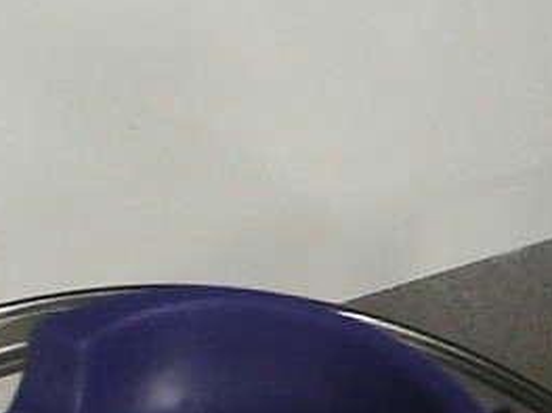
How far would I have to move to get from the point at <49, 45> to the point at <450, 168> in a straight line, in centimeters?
21.0 cm.
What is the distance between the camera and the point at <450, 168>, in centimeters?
50.3 cm.
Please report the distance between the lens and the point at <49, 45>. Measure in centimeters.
38.8 cm.
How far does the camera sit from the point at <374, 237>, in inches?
20.0 in.
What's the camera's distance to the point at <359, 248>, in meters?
0.509 m.
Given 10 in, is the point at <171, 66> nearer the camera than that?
No.
